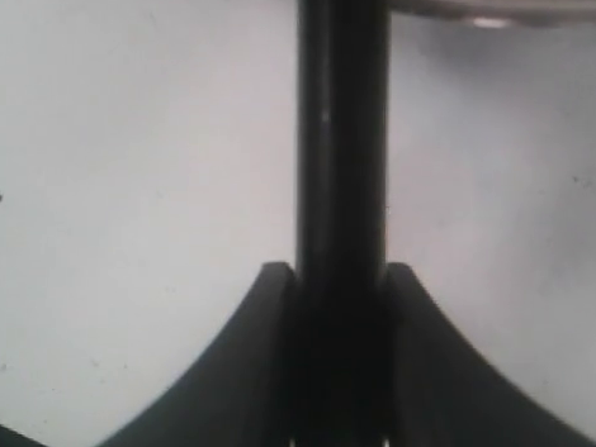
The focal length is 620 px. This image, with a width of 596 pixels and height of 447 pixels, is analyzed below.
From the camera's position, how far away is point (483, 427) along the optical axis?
0.232ft

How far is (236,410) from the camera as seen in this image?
75mm

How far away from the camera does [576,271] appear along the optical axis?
13.7cm

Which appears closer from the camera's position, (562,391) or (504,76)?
(504,76)

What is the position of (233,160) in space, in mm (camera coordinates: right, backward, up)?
(-14, -134, 14)

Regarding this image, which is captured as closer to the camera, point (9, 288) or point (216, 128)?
point (216, 128)

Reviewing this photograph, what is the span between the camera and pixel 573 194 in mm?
128

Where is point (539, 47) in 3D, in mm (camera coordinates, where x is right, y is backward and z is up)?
(45, -113, 33)

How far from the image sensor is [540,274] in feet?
0.456

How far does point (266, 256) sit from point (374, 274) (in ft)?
0.156

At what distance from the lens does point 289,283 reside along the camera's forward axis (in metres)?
0.108

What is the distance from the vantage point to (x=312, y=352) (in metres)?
0.094

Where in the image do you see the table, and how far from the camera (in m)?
[117, 156], 0.137 m

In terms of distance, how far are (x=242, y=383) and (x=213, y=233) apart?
68mm

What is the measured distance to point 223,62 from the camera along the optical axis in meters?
0.123

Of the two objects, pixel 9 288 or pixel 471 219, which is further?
pixel 9 288

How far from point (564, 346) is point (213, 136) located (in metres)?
0.095

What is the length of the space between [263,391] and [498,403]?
0.029 m

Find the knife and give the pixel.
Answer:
(343,93)
